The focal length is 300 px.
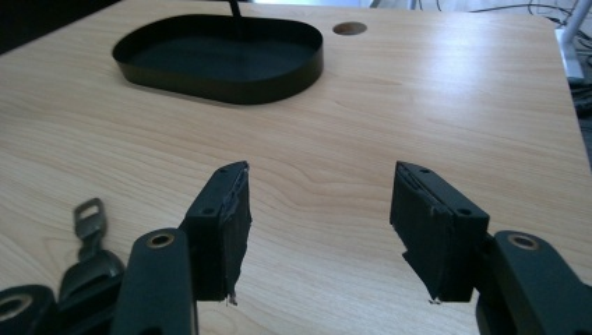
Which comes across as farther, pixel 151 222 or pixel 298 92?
pixel 298 92

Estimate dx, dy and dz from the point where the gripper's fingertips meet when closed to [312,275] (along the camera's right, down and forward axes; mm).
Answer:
(2, 62, 79)

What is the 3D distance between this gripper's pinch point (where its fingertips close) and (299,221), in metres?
0.113

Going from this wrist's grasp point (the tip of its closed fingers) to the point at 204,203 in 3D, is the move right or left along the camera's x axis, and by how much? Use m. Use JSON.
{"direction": "left", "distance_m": 0.031}

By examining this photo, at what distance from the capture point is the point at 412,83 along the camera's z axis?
1.071 feet

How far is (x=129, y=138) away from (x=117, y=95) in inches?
3.99

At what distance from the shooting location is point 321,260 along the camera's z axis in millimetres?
198

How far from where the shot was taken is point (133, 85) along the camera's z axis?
0.389m

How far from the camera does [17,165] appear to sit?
0.984 ft

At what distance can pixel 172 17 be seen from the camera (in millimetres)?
465

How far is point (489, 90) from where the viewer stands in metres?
0.305

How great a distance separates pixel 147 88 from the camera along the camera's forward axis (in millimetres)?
380

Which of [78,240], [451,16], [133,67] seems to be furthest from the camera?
[451,16]

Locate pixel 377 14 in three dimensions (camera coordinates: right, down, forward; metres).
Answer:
(0.126, -0.234, 0.464)

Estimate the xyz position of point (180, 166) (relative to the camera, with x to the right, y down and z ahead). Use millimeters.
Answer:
(-103, 0, 273)

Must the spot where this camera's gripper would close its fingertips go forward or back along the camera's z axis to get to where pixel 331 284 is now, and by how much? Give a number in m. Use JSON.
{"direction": "forward", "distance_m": 0.074}

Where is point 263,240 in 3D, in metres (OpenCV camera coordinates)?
(-0.022, 0.051, 0.211)

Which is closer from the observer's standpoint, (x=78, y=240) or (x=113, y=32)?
(x=78, y=240)

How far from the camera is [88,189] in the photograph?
266 millimetres

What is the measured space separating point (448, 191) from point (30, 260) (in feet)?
0.919

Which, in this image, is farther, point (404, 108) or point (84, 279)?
point (404, 108)

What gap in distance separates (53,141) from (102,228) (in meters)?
0.165

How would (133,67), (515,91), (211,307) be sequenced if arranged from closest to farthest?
(211,307)
(515,91)
(133,67)

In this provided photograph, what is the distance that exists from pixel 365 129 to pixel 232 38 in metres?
0.282

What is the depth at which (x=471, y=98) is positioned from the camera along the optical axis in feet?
0.980

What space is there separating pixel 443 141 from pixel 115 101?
36.7 centimetres

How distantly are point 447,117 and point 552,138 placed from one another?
0.082 meters
